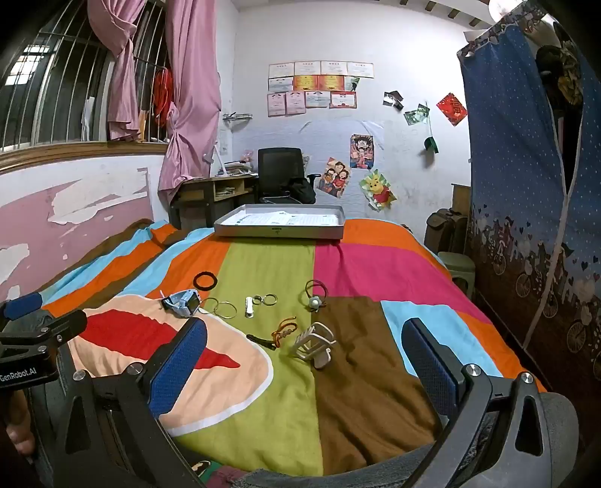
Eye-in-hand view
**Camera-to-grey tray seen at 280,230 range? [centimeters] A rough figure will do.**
56 centimetres or so.

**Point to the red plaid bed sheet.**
I can't see the red plaid bed sheet here.

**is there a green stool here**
yes

